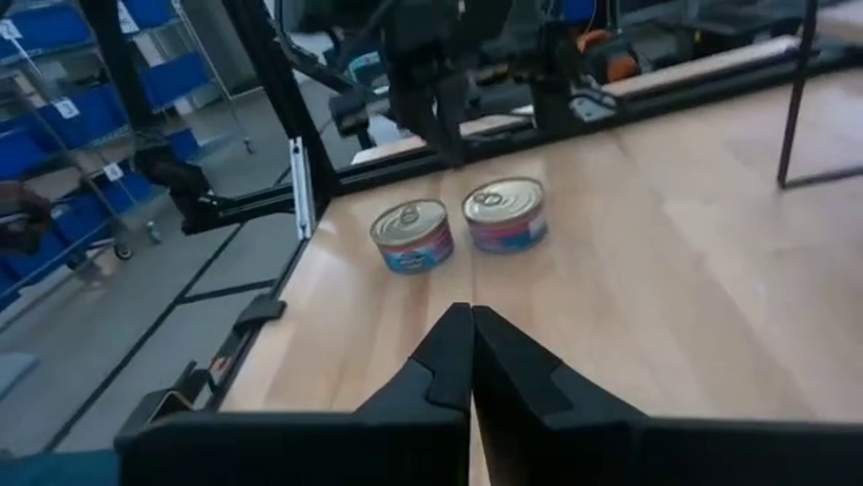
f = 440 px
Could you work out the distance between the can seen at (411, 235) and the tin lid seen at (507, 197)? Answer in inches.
Looks like 4.2 inches.
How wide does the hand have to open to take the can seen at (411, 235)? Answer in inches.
My estimate is 3.0 inches.
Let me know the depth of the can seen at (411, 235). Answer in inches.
It's about 17.3 inches away.
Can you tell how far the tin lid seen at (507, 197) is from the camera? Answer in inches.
About 17.7 inches from the camera.
